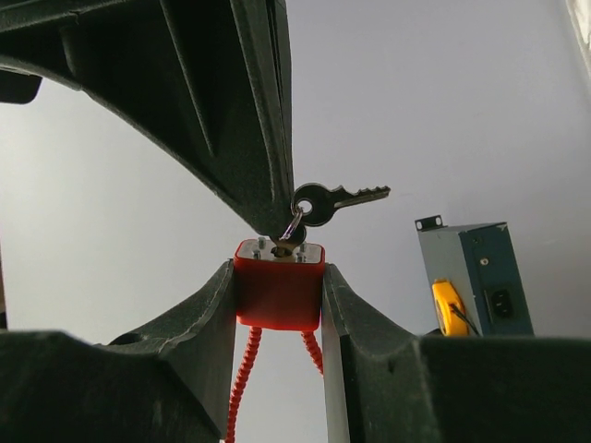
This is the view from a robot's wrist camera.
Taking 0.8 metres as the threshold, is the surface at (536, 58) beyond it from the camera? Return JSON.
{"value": false}

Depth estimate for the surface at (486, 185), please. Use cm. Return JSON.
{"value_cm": 61.3}

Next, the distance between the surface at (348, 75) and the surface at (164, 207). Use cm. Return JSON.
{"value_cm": 43.5}

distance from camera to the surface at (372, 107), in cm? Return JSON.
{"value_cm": 65.9}

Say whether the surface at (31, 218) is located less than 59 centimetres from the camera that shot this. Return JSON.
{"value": false}

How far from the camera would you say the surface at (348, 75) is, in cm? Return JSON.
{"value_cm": 67.1}

